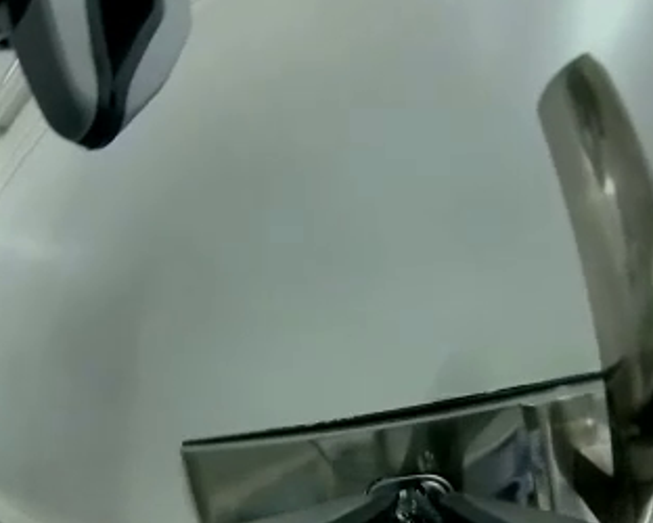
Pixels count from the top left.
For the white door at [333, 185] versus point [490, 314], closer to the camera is point [490, 314].
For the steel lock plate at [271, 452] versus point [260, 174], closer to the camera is the steel lock plate at [271, 452].
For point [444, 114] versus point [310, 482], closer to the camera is point [310, 482].
